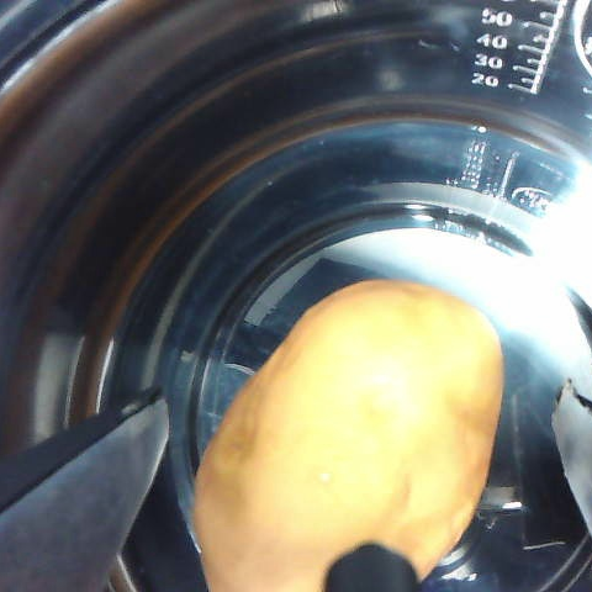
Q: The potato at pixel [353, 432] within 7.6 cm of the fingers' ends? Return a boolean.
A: true
